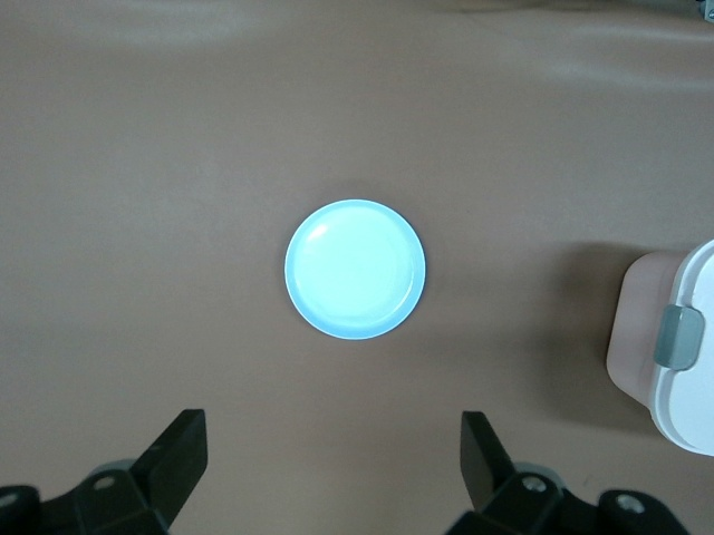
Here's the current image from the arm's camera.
### How far is pixel 69,391 away from pixel 585,460? Report lengths in cm.
73.6 centimeters.

### Work out how far pixel 69,391 is from the camera's viewpoint. Report lengths in cm.
60.1 centimeters.

### At what distance from the camera does pixel 389,390 appear? Report lengths in cm.
60.3 centimeters.

### Report the depth value at pixel 559,362. Report lengths in cm.
60.2 centimeters.

### Find the depth of pixel 591,379. Report lengths in cm.
60.4 centimeters.

### dist pixel 291,503 to pixel 389,390? Report lengths in cm.
21.7 centimeters.

